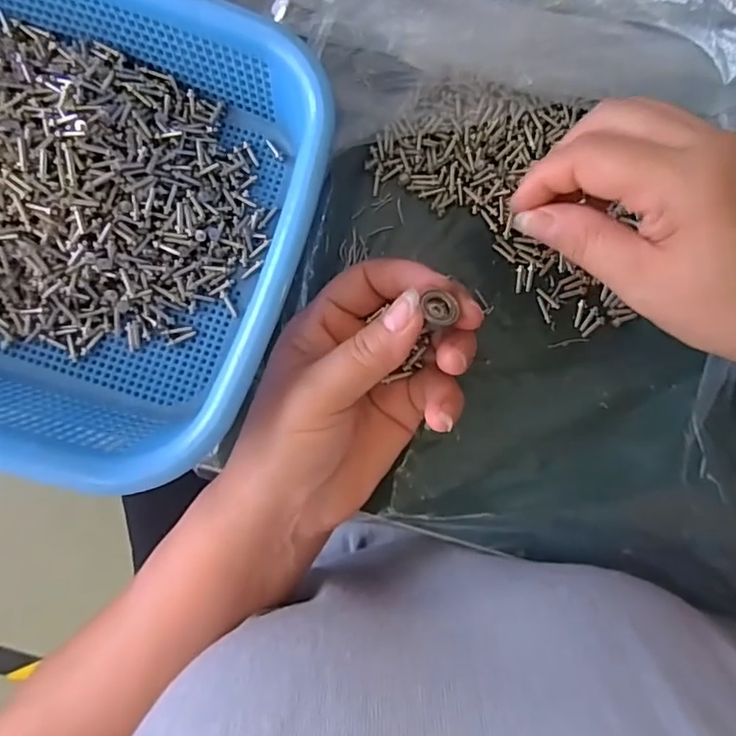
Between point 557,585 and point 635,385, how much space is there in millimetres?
116

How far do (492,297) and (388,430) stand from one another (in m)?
0.093

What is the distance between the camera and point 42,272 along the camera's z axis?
265mm

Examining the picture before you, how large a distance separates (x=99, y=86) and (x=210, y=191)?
73mm

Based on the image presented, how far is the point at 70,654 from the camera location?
306 millimetres

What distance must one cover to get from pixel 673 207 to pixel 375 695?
0.201 meters

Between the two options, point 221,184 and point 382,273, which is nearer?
point 382,273

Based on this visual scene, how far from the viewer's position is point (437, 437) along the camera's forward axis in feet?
0.983

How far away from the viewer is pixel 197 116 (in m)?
0.284

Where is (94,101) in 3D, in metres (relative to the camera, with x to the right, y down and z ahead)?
(-0.133, -0.131, 0.259)

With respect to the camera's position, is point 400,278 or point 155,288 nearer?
point 400,278

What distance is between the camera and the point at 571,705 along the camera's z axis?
20.5 centimetres

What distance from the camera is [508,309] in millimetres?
303

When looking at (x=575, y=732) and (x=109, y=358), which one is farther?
(x=109, y=358)

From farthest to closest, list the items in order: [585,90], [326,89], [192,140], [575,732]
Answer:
[192,140]
[585,90]
[326,89]
[575,732]

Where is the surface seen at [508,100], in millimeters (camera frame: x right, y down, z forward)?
(78, -149, 290)

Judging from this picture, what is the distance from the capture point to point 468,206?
298mm

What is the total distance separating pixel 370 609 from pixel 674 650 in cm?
11.6

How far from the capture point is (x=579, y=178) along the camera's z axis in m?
0.212

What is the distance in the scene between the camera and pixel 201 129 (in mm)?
283

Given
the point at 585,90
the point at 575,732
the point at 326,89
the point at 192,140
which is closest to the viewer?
the point at 575,732

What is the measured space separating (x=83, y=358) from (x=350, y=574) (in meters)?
0.174

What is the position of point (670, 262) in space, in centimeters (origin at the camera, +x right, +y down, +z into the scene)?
(11.2, -4.1, 20.3)
